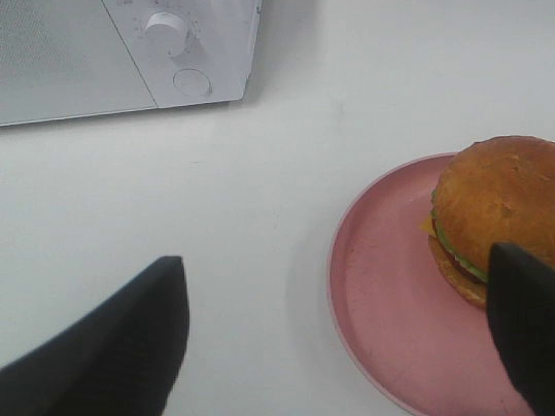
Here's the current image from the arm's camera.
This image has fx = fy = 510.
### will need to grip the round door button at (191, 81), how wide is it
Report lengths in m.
0.03

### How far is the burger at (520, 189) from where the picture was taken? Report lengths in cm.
31

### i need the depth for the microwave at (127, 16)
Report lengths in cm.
46

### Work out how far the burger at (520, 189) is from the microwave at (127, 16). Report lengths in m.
0.36

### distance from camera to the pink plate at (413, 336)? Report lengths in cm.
35

